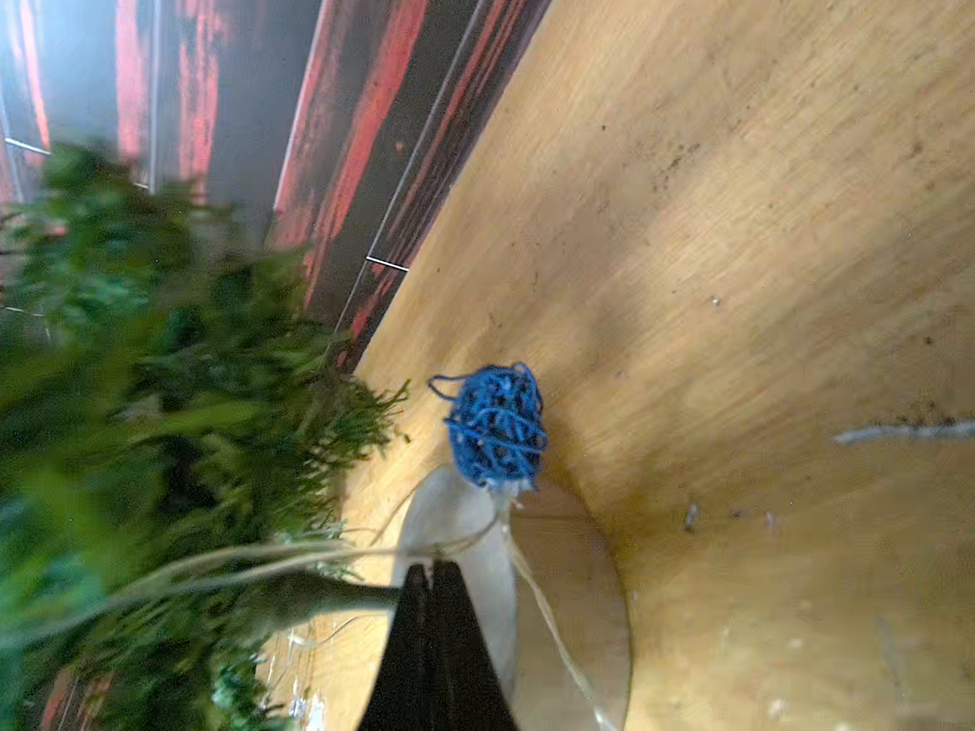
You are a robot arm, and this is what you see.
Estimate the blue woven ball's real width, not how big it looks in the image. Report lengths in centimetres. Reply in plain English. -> Somewhere near 3.5 centimeters.
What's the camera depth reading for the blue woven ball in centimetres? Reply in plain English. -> I'd estimate 16.0 centimeters.
